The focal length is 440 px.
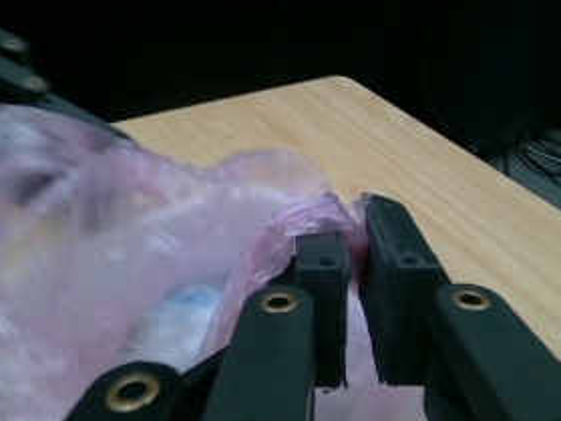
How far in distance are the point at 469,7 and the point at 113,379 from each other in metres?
1.583

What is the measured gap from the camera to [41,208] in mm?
123

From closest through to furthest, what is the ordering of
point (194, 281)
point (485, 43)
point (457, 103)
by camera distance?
point (194, 281) → point (485, 43) → point (457, 103)

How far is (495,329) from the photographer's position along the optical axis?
0.209 ft

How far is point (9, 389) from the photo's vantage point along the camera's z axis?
130 mm

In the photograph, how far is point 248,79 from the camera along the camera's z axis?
1.469m

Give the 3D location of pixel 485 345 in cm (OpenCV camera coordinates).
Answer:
(2.9, 1.9, 6.0)

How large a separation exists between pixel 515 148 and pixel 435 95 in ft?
1.725

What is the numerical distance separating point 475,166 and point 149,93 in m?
1.034

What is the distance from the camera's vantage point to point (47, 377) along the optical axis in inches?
5.11

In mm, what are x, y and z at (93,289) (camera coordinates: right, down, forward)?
(-57, 24, 137)

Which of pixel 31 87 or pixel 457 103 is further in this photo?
pixel 457 103

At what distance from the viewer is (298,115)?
557 millimetres

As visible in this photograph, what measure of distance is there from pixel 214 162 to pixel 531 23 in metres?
1.313

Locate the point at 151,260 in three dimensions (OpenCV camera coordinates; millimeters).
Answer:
(-42, 16, 147)

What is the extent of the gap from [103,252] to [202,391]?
0.081 meters

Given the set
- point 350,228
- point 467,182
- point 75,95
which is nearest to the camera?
point 350,228

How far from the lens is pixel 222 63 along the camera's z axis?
1.369 m

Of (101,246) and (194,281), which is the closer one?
(101,246)

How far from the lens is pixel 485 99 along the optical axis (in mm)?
1494

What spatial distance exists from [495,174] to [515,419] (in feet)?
1.668

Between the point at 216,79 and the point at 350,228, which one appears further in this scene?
the point at 216,79

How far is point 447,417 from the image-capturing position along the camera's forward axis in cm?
7.0
